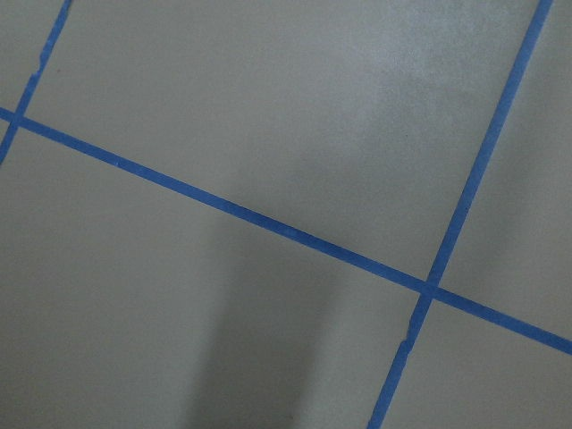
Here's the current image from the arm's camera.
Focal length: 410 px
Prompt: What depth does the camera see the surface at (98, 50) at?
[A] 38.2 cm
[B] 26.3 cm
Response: A

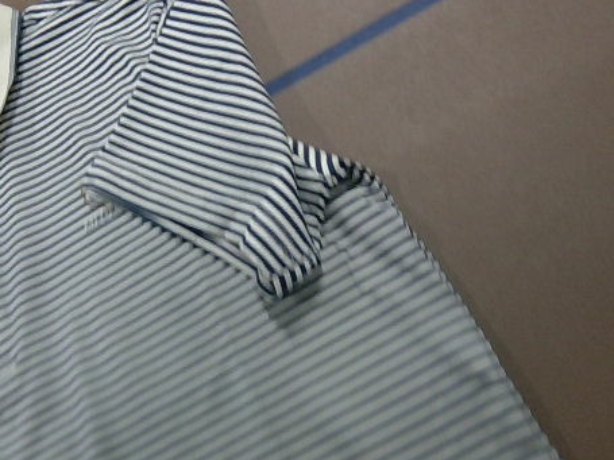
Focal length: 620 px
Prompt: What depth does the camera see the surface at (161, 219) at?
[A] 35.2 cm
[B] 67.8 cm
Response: A

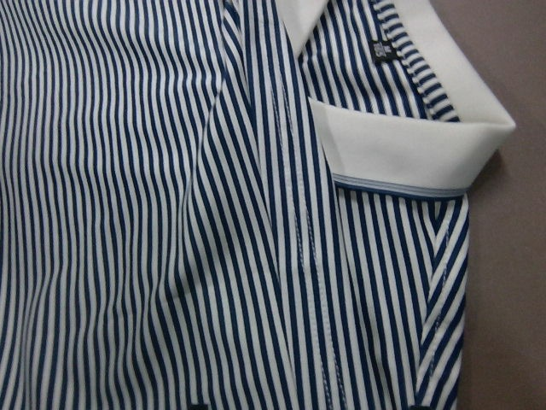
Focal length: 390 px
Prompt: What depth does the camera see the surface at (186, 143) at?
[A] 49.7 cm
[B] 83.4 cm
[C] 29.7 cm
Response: C

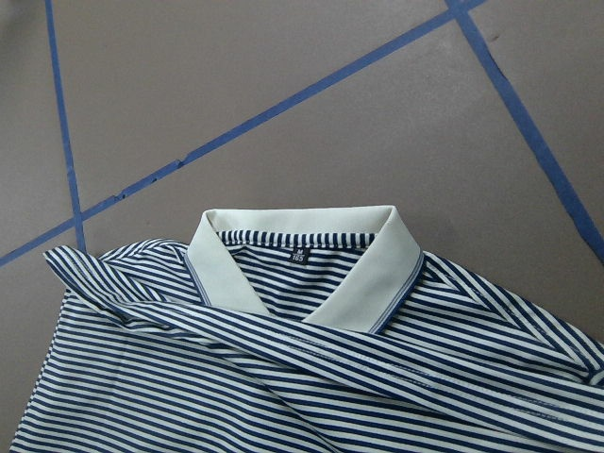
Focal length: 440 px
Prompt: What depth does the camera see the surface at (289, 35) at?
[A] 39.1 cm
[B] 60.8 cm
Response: A

